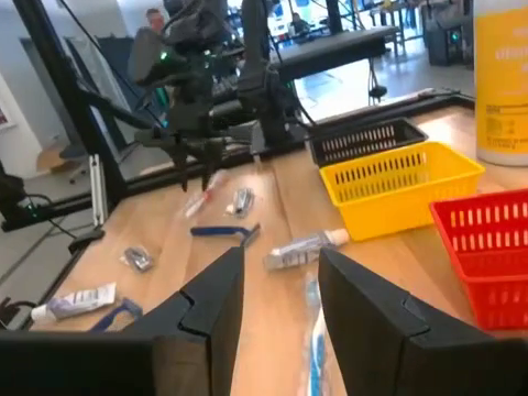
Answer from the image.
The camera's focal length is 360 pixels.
To hold on to the red basket at pixel (x=525, y=237) for as long as possible while panning, which way should the camera go, right or left? Right
Which side of the small yellow plastic basket at pixel (x=369, y=185) would you tap to send it toward the middle of the picture, right or left? Right
Suppose the red basket at pixel (x=525, y=237) moved straight down the image without any sideways drift. Would it end up in the left half of the frame? No
